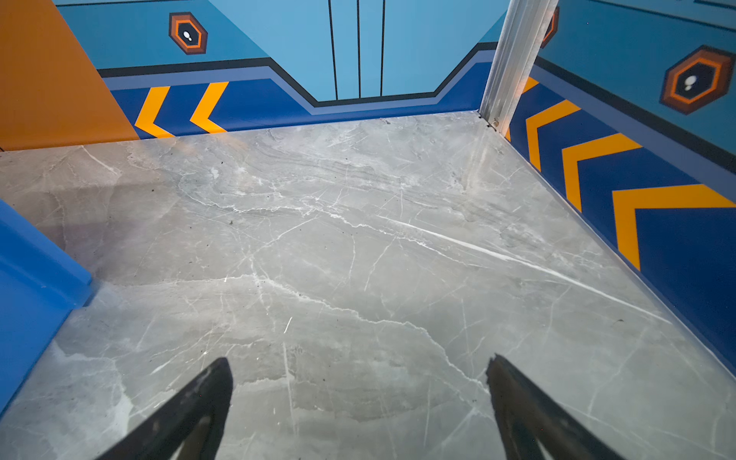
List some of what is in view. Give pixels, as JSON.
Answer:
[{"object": "bin", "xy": [32, 279]}]

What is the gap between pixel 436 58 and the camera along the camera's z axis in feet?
1.295

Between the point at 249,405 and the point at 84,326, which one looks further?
the point at 84,326

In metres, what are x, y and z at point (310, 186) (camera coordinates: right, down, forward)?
(-0.057, -0.039, 0.298)

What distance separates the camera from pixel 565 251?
0.752 feet

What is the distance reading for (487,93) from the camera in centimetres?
43.5

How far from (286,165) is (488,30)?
1.148 feet

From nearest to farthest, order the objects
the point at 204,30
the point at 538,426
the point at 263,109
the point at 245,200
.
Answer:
1. the point at 538,426
2. the point at 245,200
3. the point at 204,30
4. the point at 263,109

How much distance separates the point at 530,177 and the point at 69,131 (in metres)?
0.662

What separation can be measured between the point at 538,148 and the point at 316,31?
1.170ft

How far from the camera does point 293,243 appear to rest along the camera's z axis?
0.795ft

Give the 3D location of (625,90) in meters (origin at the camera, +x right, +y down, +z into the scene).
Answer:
(0.271, -0.127, 0.263)

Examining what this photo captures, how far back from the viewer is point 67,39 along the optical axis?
0.324 meters

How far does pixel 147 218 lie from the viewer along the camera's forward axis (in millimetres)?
269

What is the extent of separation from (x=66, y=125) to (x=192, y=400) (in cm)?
54.4

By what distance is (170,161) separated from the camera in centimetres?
33.7

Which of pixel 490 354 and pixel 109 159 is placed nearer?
pixel 490 354

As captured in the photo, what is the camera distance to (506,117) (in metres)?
0.434
